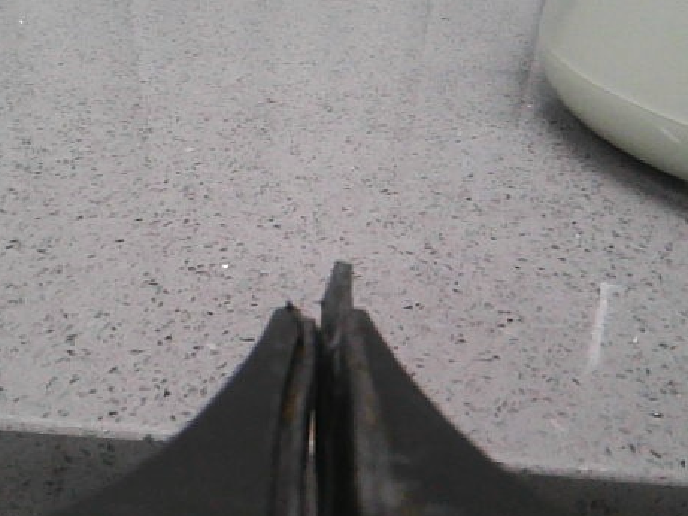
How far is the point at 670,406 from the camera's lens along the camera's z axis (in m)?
0.205

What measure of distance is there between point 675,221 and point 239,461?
0.842 ft

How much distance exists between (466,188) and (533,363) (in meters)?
0.101

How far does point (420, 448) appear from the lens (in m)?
0.078

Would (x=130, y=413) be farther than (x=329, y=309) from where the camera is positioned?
Yes

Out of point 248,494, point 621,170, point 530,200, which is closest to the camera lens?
point 248,494

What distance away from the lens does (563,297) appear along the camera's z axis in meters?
0.241

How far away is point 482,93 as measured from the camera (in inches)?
15.21

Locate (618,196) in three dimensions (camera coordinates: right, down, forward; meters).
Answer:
(0.112, -0.025, 0.301)

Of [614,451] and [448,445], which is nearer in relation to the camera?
[448,445]

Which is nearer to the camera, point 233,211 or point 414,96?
point 233,211

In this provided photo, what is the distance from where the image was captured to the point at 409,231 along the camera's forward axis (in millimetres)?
267

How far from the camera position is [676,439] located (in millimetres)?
195

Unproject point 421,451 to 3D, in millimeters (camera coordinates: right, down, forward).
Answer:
(8, 20, 77)

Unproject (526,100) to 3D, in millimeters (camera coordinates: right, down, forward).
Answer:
(95, -82, 380)

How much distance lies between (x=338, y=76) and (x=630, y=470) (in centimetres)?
26.6

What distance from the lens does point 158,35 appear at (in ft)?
1.403

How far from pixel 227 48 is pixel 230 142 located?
123 mm

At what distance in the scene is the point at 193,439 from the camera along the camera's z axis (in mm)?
78

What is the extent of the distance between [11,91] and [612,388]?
0.293m

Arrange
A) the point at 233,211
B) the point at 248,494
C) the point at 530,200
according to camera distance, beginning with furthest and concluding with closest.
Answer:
the point at 530,200
the point at 233,211
the point at 248,494

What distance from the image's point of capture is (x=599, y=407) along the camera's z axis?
0.202 meters

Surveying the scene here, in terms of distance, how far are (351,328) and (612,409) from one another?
0.116 meters
